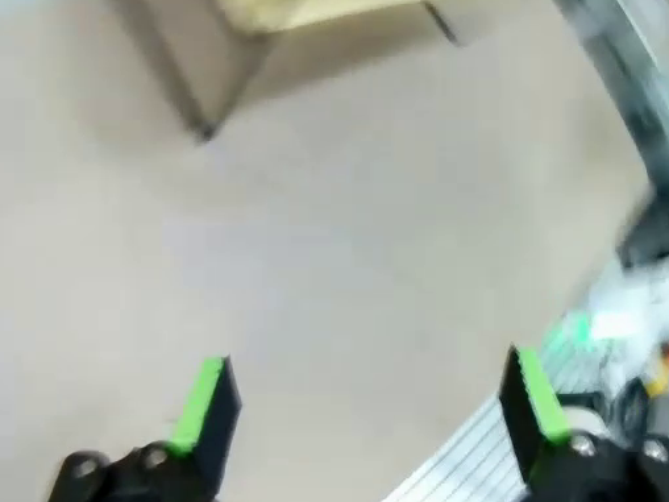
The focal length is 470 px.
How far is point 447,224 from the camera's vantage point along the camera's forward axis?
534 millimetres

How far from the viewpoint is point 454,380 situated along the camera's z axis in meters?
0.48

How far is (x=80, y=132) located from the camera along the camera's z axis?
1.148 feet

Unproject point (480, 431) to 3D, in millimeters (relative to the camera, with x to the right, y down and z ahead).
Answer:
(213, 268, 646)

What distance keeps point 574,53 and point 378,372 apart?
852 mm

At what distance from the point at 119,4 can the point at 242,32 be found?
13.3 cm

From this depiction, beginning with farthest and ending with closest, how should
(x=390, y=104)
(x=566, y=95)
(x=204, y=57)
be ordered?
(x=566, y=95) → (x=390, y=104) → (x=204, y=57)

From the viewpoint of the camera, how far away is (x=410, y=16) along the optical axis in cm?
61.6

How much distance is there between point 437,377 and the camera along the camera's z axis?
1.555ft

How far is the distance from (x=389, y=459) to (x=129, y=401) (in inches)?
9.54

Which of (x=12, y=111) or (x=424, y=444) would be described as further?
(x=424, y=444)

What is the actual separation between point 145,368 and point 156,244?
3.84 inches

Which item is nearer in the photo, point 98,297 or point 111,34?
point 98,297

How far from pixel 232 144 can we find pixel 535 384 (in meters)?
0.36

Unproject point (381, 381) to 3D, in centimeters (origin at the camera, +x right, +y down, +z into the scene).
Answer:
(4.4, 12.4, 43.8)

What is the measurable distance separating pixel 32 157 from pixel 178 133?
130mm

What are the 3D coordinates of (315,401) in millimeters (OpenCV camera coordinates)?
(-17, 130, 399)

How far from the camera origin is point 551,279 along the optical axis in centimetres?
62.1

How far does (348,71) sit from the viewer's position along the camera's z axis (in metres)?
0.52

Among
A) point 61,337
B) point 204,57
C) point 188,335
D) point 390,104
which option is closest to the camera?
point 61,337

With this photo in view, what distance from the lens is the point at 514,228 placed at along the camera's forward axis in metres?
0.60

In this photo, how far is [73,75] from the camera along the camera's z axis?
1.165 feet

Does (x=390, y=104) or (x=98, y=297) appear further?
(x=390, y=104)
